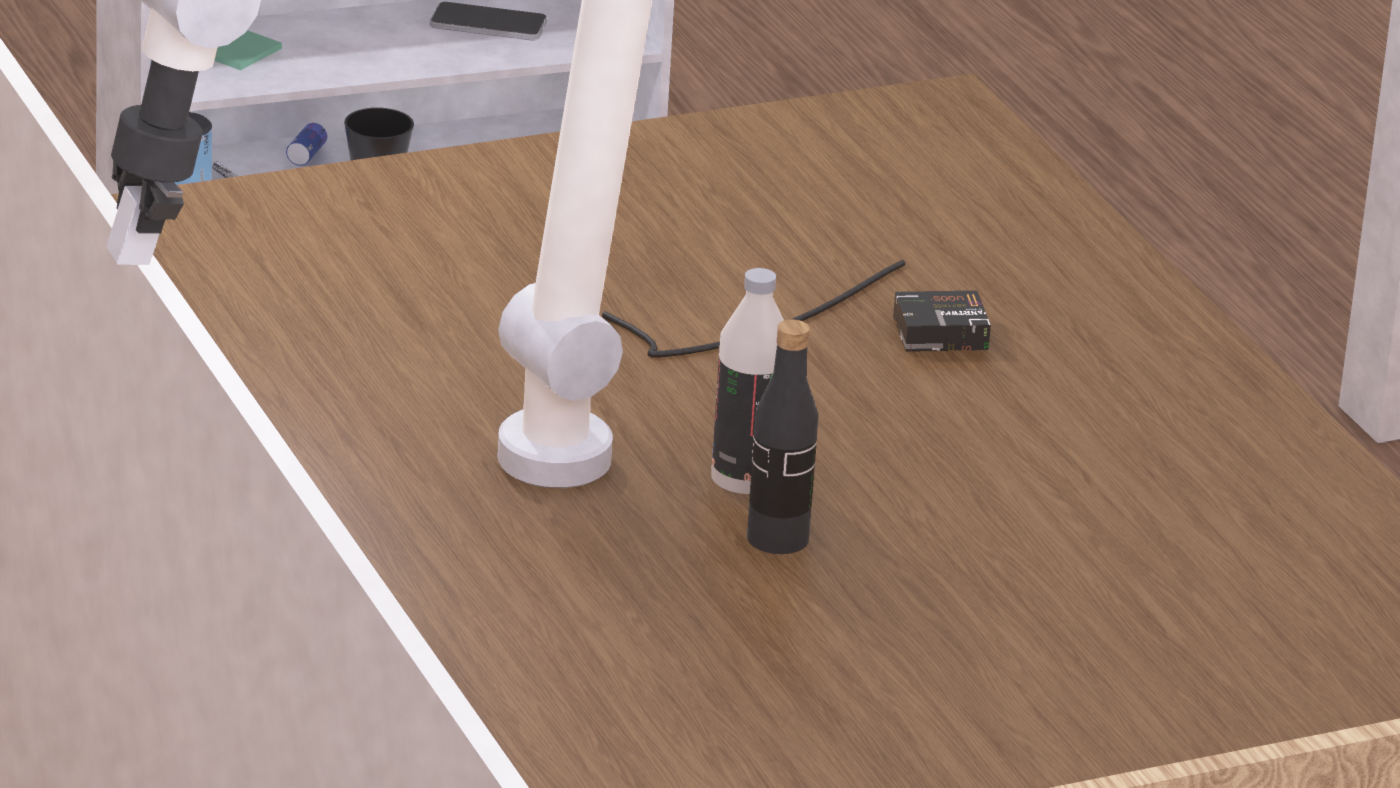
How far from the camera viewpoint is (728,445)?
16.672 feet

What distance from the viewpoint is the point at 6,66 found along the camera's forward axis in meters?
5.266

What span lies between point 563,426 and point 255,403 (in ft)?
1.535

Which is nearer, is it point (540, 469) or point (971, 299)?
point (540, 469)

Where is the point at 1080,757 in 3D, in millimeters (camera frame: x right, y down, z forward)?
(343, 328, 4722)

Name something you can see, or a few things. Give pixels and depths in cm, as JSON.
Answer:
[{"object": "box", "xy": [126, 233], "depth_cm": 471.0}]

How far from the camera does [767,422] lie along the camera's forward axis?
16.214ft

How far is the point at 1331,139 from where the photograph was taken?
7.707 metres

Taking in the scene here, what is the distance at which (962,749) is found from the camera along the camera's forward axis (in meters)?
4.722

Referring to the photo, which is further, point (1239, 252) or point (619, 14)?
point (1239, 252)

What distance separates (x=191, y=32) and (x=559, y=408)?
25.71 inches

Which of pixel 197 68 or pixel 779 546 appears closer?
pixel 197 68

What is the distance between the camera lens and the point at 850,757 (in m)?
4.700

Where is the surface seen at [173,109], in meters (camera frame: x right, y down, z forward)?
(-0.469, -0.253, 4.661)

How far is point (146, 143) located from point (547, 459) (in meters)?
0.610

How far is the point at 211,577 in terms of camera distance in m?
4.841

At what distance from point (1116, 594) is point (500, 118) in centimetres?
200.6

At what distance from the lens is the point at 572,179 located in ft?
16.288
